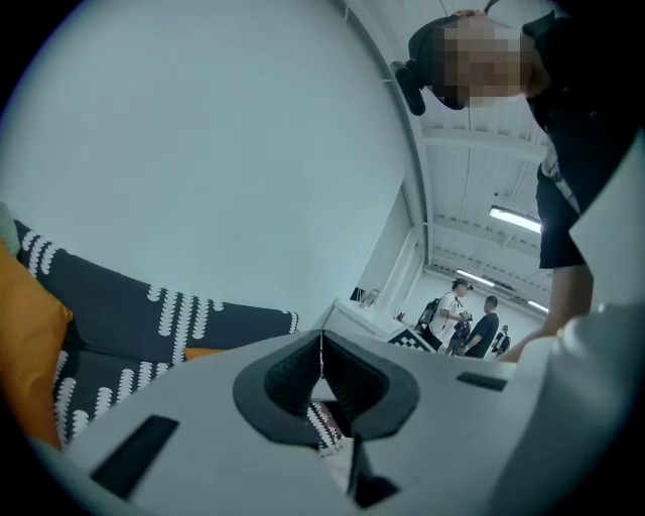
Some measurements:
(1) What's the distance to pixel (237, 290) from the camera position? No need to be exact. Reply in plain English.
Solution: Maybe 0.7 m.
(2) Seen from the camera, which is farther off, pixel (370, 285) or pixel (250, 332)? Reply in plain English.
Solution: Pixel (370, 285) is the farther one.
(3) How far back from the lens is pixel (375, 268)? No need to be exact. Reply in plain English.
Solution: The depth is 2.1 m.
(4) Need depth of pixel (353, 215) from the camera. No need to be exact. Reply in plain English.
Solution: Maybe 1.1 m.
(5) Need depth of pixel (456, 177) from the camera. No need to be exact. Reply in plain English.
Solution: The depth is 1.6 m.
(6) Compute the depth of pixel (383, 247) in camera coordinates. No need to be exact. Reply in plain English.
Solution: Approximately 2.1 m.
